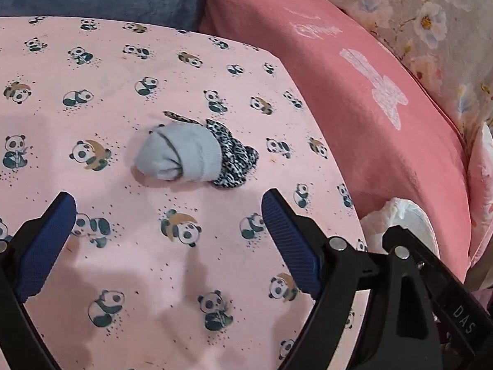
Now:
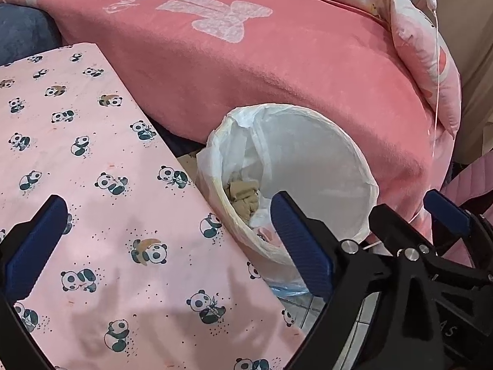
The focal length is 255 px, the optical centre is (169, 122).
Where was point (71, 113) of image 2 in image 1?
[286, 147]
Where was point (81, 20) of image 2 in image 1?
[256, 20]
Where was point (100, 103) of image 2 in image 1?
[311, 146]
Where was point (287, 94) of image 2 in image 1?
[416, 194]
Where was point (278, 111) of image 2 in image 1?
[411, 209]
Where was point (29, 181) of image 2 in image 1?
[253, 227]
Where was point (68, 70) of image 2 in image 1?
[267, 83]
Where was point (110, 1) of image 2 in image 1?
[293, 18]
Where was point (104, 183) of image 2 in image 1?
hidden
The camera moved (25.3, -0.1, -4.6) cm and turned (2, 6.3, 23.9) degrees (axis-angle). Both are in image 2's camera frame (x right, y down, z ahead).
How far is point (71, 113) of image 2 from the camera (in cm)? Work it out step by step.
Match in image 1: (286, 147)
Lens distortion: too large to triangulate
Depth ≈ 34.7 cm
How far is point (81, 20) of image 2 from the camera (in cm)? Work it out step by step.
Match in image 1: (256, 20)
Lens distortion: too large to triangulate
Depth ≈ 57.5 cm
